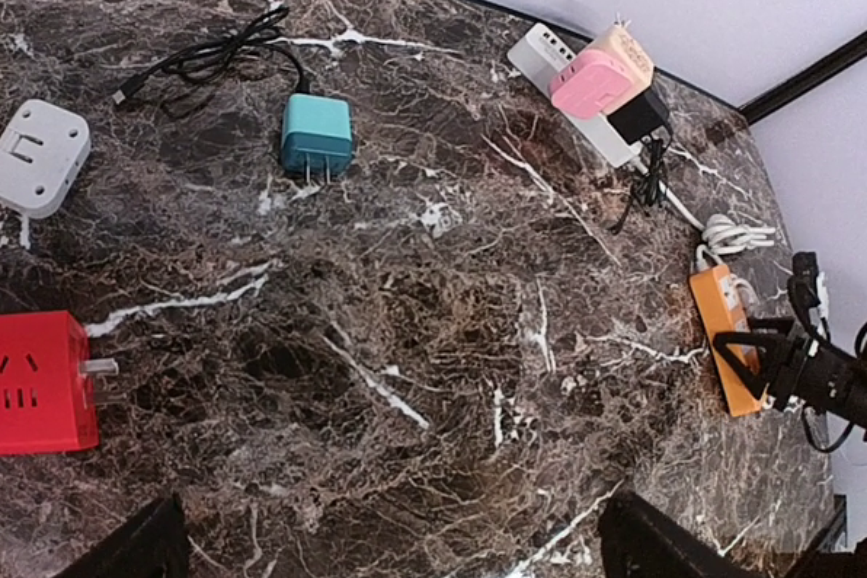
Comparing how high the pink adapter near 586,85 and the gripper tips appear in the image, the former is higher.
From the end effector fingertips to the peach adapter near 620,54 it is 40.7 centimetres.
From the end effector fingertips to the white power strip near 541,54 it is 43.5 centimetres.
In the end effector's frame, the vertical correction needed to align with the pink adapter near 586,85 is 7.3 centimetres up.
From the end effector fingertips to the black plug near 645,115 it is 42.8 centimetres.
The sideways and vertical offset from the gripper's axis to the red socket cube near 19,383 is 15.5 centimetres left and 2.3 centimetres down.
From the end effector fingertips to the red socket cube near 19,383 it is 17.0 centimetres.
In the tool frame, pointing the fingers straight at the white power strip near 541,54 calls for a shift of 13.7 centimetres right and 9.6 centimetres up.
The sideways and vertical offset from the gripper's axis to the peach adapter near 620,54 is 19.1 centimetres right and 10.2 centimetres up.
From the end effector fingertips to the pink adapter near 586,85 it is 38.6 centimetres.
